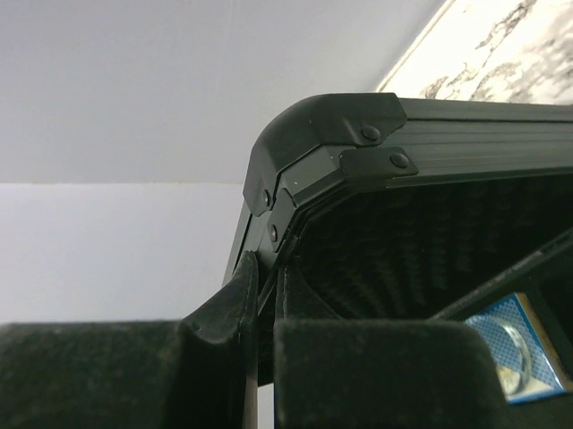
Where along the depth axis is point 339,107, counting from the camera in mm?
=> Approximately 115 mm
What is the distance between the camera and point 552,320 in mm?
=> Approximately 231 mm
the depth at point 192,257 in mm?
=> Approximately 730 mm
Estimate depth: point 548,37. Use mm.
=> Approximately 287 mm
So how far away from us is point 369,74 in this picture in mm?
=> Approximately 514 mm
